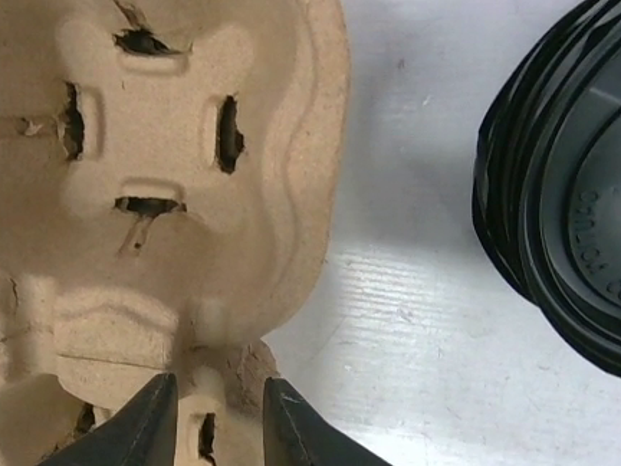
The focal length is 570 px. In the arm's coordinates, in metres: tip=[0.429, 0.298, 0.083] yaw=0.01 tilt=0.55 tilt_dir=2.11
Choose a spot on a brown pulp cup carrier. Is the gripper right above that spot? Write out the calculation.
Brown pulp cup carrier: at (118, 143)
Going straight down, the gripper lands at: (217, 388)
Offset right in the picture ≈ -0.043 m
Offset up in the picture ≈ 0.056 m
Picture right, in the arm's axes = (cos(yaw), sin(yaw)) = (cos(0.01), sin(0.01)) = (1.000, 0.010)
Picture up, in the arm's axes = (-sin(yaw), cos(yaw)) = (-0.010, 1.000)
Move = offset right × picture right + offset up × picture up = -0.043 × (1.000, 0.010) + 0.056 × (-0.010, 1.000) = (-0.044, 0.056) m
Target = tip + move = (0.429, 0.298) + (-0.044, 0.056) = (0.385, 0.354) m
Distance to move = √((-0.044)² + 0.056²) = 0.071 m
Lined up (within 0.02 m)? 0.071 ≥ 0.02, so no
